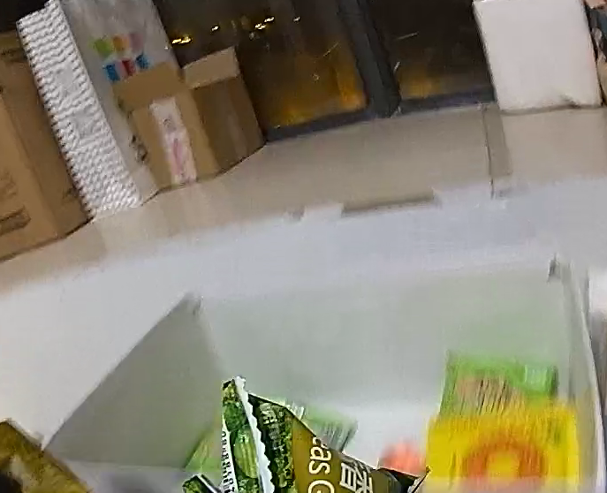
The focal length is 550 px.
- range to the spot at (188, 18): 1.06 metres
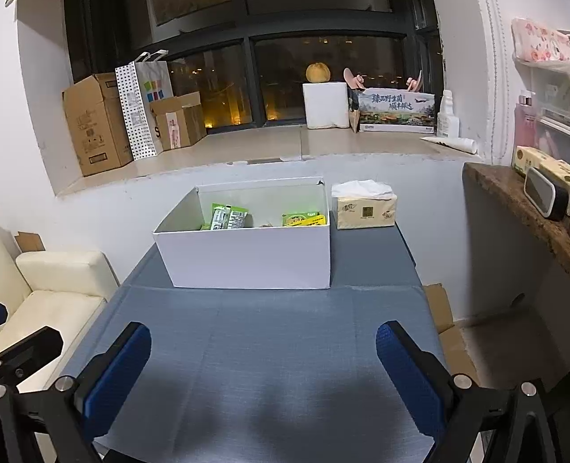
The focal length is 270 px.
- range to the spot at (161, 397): 0.28 metres
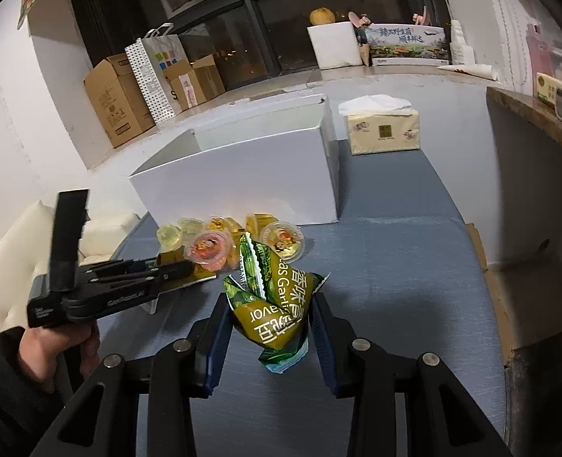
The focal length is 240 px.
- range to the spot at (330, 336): 0.08 metres
